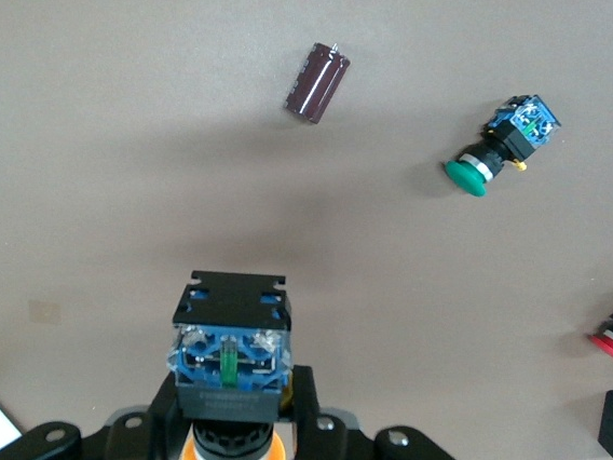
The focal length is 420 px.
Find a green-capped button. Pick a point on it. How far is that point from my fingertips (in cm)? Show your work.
Where the fingertips would meet: pixel (243, 389), depth: about 16.4 cm
Green-capped button: pixel (495, 150), depth: about 32.0 cm
Forward = object depth - fingertip depth = 32.0 - 16.4 = 15.6 cm
Right of the fingertips: about 18.4 cm
Down from the fingertips: about -12.6 cm
Distance = sqrt(forward^2 + right^2 + down^2) = sqrt(15.6^2 + 18.4^2 + (-12.6)^2) = 27.2 cm
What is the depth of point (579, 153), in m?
0.343
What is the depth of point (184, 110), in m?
0.332
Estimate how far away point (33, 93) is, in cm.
32.8
